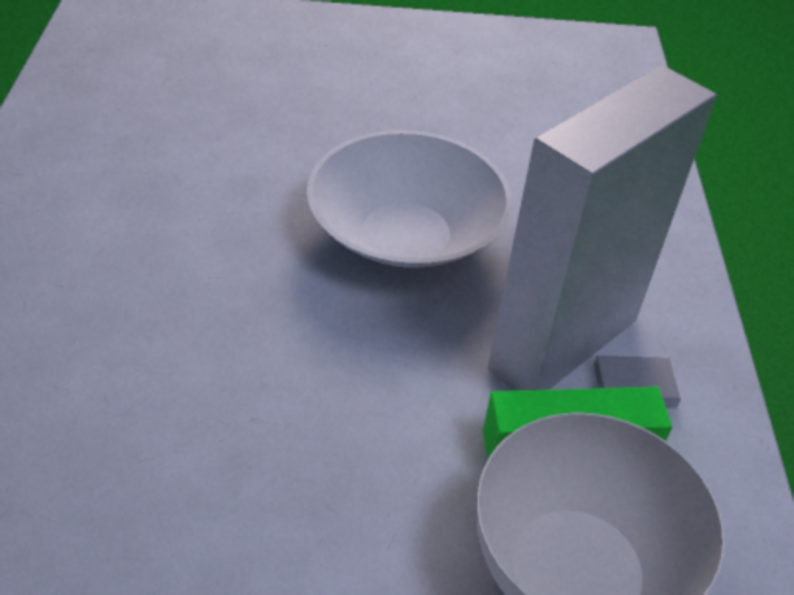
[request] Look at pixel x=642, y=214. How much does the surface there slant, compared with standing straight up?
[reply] Roughly 0°.
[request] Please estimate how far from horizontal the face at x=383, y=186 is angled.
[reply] Roughly 42°.
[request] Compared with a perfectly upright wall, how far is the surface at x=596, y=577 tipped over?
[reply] Roughly 90°.
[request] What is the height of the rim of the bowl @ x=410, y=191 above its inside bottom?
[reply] Roughly 3.9 centimetres.
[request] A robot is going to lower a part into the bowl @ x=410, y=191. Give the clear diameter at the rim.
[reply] Roughly 14.2 centimetres.
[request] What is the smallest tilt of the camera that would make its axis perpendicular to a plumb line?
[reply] Roughly 46°.
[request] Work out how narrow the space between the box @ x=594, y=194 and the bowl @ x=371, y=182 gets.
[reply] Roughly 5.8 centimetres.
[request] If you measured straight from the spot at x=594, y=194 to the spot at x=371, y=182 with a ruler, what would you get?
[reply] Roughly 27.6 centimetres.
